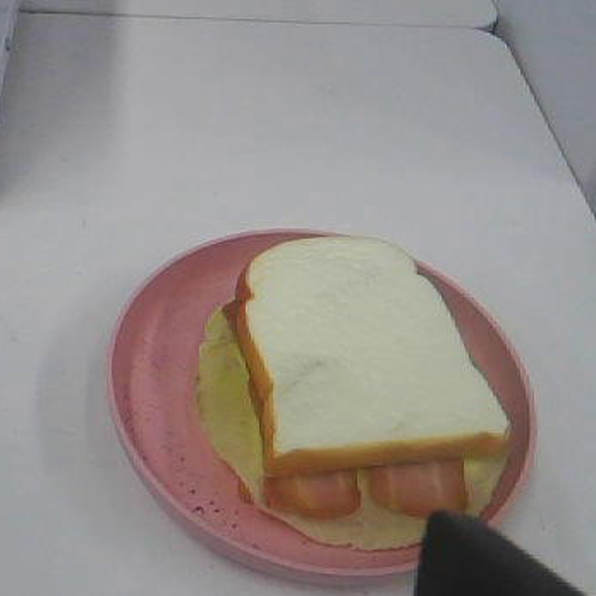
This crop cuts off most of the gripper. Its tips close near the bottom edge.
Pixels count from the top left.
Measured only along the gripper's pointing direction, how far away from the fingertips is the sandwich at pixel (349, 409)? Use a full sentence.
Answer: The approach-axis offset between the TCP and the sandwich at pixel (349, 409) is 24.3 cm.
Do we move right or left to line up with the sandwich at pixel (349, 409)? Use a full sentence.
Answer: Measured against the claw, the sandwich at pixel (349, 409) lies right.
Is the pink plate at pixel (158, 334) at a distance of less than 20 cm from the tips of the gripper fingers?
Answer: no
